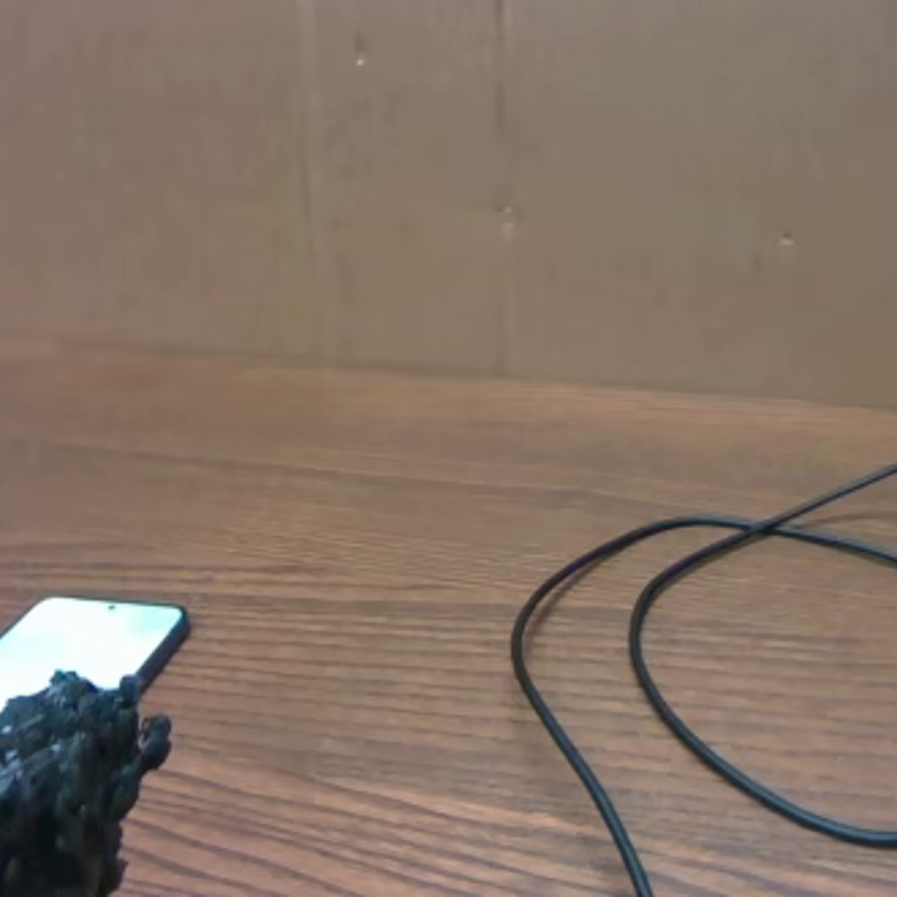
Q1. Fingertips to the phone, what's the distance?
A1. ~0.352 metres

